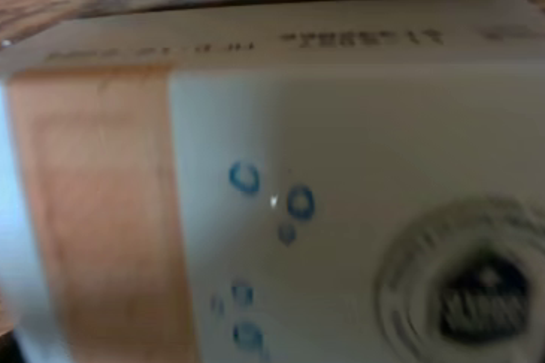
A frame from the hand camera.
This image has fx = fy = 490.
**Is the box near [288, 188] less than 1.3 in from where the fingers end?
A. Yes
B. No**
B

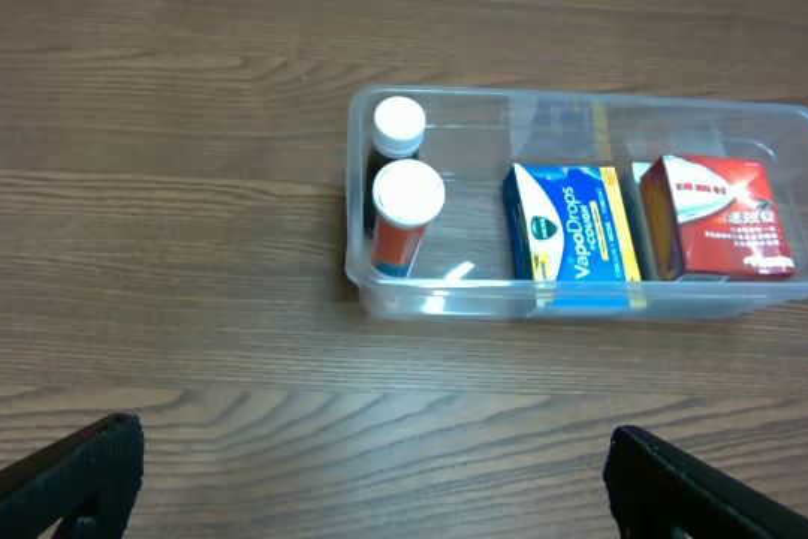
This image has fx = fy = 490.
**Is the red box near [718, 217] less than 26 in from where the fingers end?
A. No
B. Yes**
B

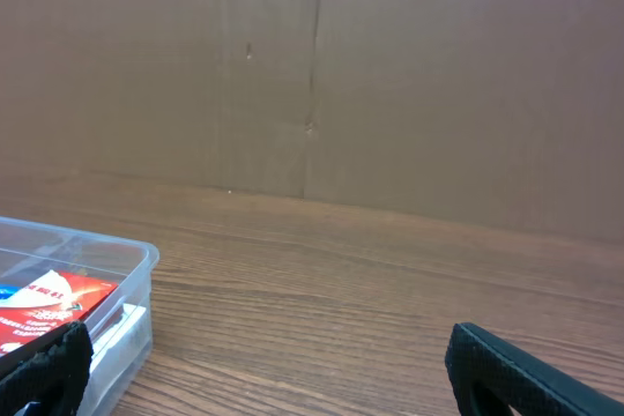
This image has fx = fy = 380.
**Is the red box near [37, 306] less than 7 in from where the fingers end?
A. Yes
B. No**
B

